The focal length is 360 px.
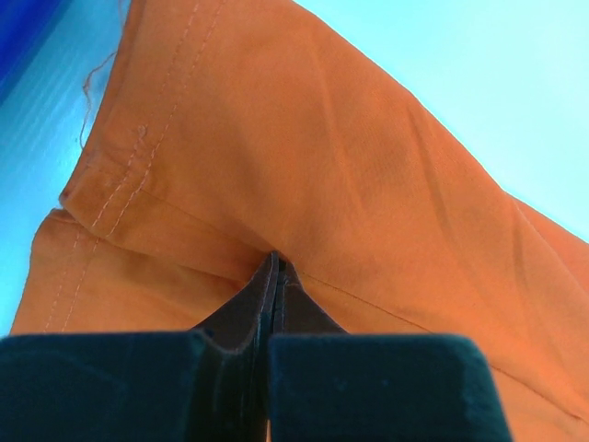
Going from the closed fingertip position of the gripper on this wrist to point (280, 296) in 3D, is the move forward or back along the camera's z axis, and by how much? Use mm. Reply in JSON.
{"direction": "back", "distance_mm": 45}

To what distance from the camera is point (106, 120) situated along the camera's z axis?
127 millimetres

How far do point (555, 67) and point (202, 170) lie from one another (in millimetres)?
148

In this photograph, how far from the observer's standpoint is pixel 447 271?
0.157 metres

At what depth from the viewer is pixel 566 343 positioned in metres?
0.175

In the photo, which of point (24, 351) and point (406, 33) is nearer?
point (24, 351)

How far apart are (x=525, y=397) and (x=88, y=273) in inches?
8.53

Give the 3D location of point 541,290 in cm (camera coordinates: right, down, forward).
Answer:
(11.8, 3.2, 16.7)

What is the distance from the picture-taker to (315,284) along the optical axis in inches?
5.93

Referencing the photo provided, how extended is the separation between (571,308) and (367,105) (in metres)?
0.141

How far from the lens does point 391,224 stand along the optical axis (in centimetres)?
14.5

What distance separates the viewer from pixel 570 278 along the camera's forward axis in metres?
0.167

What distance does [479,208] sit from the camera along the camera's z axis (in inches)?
5.99

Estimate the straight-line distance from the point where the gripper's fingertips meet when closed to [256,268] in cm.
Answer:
0.8

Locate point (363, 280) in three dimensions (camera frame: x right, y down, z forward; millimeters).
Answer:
(30, 24, 151)

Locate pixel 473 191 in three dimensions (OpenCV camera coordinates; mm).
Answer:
(76, -13, 150)

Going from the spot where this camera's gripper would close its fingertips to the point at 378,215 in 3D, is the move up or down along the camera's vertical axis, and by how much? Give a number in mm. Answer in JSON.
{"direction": "up", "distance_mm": 22}

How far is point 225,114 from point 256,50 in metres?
0.025

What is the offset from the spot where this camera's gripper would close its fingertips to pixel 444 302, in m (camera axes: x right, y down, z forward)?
(0.075, 0.017, 0.011)

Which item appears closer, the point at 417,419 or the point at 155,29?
the point at 417,419

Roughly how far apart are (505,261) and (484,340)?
1.52 inches

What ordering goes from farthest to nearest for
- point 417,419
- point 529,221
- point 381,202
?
1. point 529,221
2. point 381,202
3. point 417,419

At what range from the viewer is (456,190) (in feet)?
0.487

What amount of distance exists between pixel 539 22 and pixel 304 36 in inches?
3.71

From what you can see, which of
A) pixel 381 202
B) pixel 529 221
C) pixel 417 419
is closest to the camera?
pixel 417 419

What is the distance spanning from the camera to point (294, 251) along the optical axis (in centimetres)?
14.4

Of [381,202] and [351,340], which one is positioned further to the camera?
[381,202]
